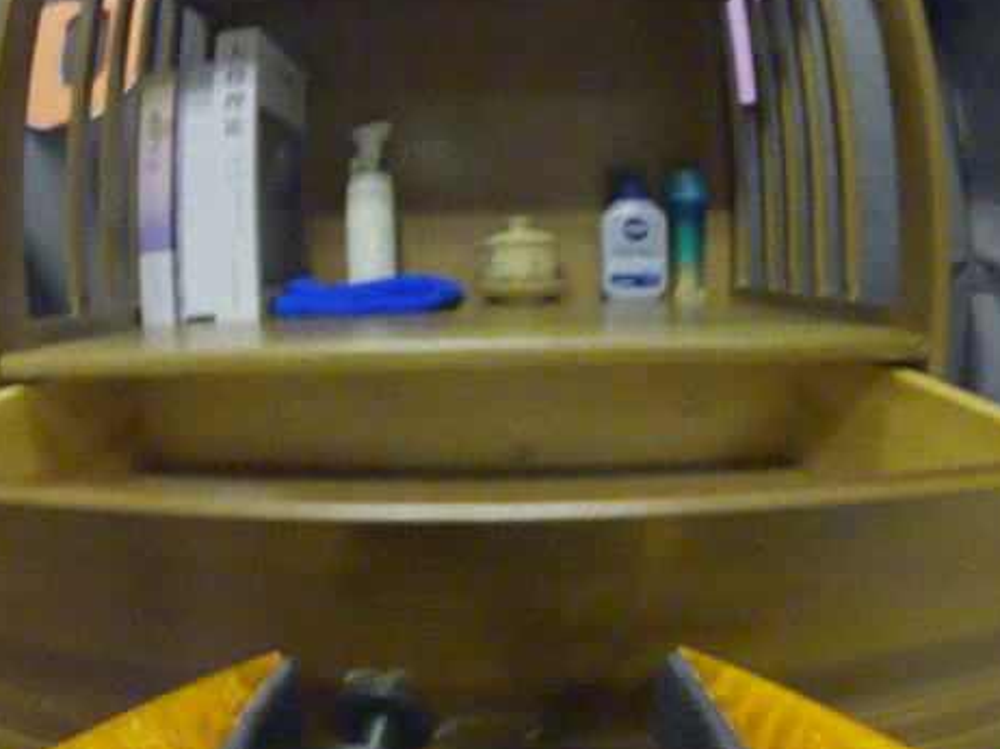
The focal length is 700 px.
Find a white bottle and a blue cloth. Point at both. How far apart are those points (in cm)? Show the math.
White bottle: at (373, 195), depth ≈ 60.9 cm
Blue cloth: at (412, 293), depth ≈ 53.4 cm
Gap across the image ≈ 12.7 cm
Depth gap = 60.9 − 53.4 = 7.5 cm
Total distance = √(gap across the image² + depth gap²) = √(12.7² + 7.5²) = 14.7 cm
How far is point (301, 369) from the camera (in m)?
0.336
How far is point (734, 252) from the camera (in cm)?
64.4
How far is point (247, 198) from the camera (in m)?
0.493
